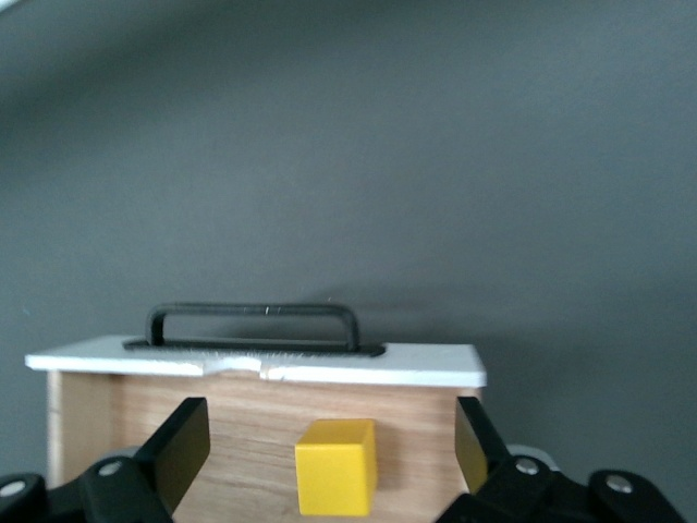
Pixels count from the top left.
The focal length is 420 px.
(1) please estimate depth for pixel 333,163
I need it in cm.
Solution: 43.6 cm
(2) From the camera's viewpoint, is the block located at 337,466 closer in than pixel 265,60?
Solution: Yes
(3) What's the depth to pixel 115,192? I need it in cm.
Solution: 47.7 cm
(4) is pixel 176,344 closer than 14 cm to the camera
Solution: No
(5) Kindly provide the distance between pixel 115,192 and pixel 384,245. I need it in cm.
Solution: 31.2 cm
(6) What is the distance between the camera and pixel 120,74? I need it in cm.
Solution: 46.6 cm
